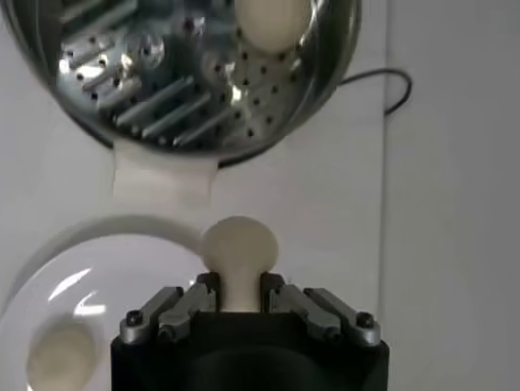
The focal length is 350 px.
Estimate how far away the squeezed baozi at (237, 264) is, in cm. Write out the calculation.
Actual size ≈ 4.7 cm
Edge pixels: (205, 264), (275, 264)
Apparent size = 275 - 205 = 70 px
Distance from the camera = focal length × actual size / apparent size = 350 × 4.7 / 70 = 23.5 cm
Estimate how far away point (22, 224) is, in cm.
44.6
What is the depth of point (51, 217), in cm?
45.2
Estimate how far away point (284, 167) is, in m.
0.51
